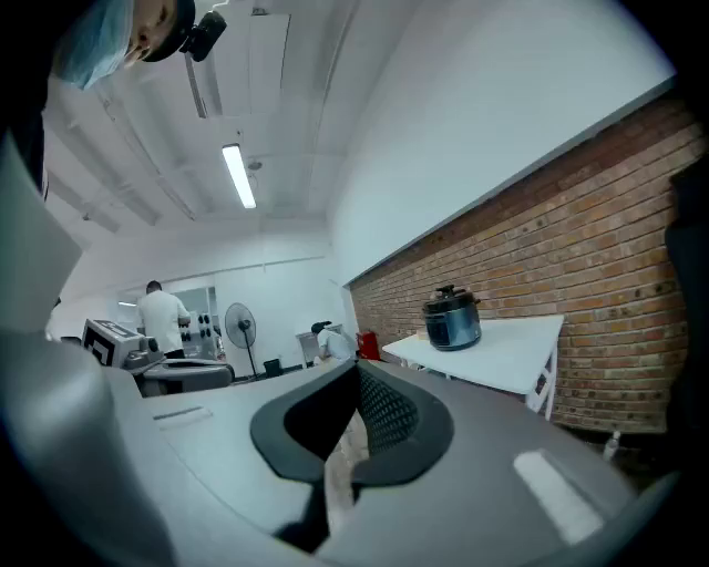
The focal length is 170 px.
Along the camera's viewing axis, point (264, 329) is 2836 mm out.
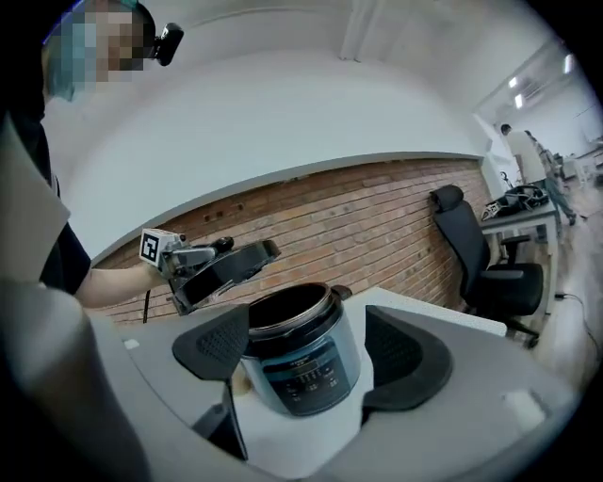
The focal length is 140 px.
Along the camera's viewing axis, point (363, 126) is 689 mm out.
